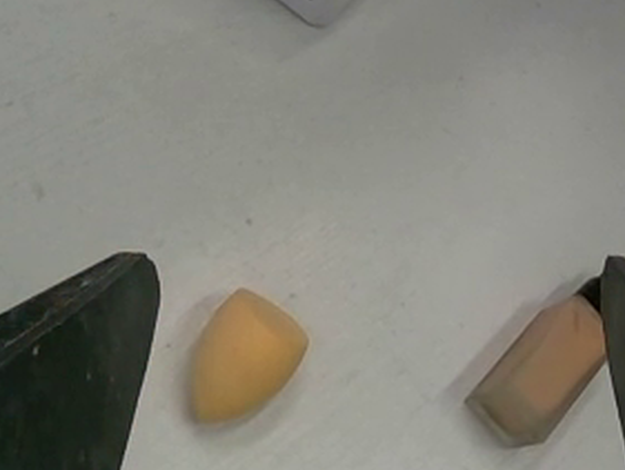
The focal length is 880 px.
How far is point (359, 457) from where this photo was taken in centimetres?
38.2

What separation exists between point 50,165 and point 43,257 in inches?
1.59

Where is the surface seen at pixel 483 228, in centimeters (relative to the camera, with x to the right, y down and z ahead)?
(8.6, -0.3, 43.3)

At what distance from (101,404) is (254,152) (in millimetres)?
287

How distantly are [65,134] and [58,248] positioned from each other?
0.05 m

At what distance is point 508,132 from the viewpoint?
455 mm

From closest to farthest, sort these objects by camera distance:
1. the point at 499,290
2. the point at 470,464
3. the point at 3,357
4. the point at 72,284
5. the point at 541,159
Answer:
1. the point at 3,357
2. the point at 72,284
3. the point at 470,464
4. the point at 499,290
5. the point at 541,159

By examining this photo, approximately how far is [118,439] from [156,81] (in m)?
0.29

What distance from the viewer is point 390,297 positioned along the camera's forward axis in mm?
408

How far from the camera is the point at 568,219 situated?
0.45 meters

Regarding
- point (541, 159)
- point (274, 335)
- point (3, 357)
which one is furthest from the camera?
point (541, 159)

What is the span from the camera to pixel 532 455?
1.323 ft

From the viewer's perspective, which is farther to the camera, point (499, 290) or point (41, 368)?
point (499, 290)

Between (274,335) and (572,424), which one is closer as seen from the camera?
(274,335)

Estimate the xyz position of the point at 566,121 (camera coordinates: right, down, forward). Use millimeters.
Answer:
(140, -62, 467)

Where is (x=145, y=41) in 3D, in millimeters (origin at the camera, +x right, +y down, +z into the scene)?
(-77, -91, 414)

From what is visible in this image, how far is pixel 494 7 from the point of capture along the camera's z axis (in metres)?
0.48

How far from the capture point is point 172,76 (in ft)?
1.35

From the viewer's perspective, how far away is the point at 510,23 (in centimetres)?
47.8

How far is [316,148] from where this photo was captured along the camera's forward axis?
0.42 meters

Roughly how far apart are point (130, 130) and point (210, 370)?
0.386 ft

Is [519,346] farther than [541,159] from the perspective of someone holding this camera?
No
